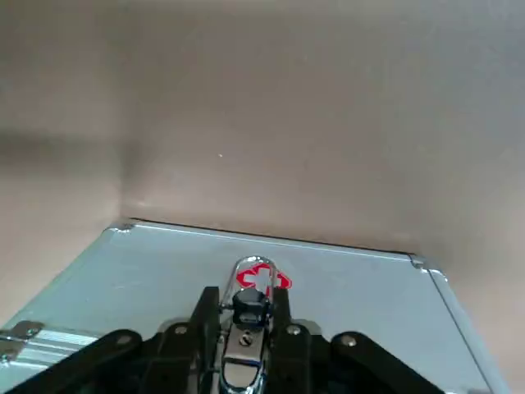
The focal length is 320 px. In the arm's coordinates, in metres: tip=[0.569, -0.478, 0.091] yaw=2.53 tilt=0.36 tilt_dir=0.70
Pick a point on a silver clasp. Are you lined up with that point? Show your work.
Silver clasp: at (246, 348)
Where the gripper would land: (247, 304)
Gap right in the image ≈ 0.004 m
Gap up in the image ≈ 0.000 m
Image right, in the arm's axes = (cos(yaw), sin(yaw)) = (cos(2.53), sin(2.53)) = (-0.819, 0.574)
Image up, in the arm's axes = (-sin(yaw), cos(yaw)) = (-0.574, -0.819)
Move = gap right * image right + gap up * image up = 0.004 * (-0.819, 0.574) + 0.000 * (-0.574, -0.819) = (-0.003, 0.002) m
Target = tip + move = (0.569, -0.478) + (-0.003, 0.002) = (0.566, -0.476) m
Length of the move = sqrt((-0.003)^2 + 0.002^2) = 0.004 m
Lined up (within 0.02 m)? 0.004 < 0.02, so yes
